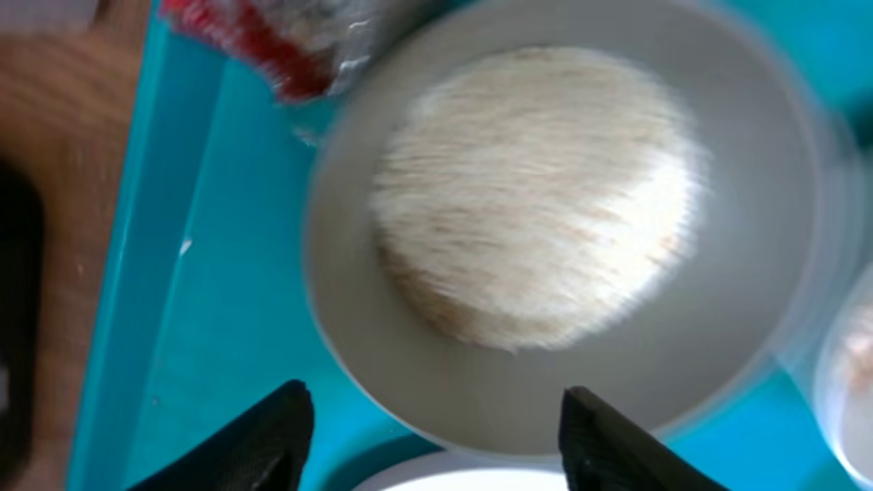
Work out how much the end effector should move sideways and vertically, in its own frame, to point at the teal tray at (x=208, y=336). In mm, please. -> 89 mm left, 35 mm down
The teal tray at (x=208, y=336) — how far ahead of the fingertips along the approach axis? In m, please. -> 0.068 m
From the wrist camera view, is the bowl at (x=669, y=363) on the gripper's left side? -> No
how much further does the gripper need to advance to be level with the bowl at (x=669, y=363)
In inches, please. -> 1.2 in
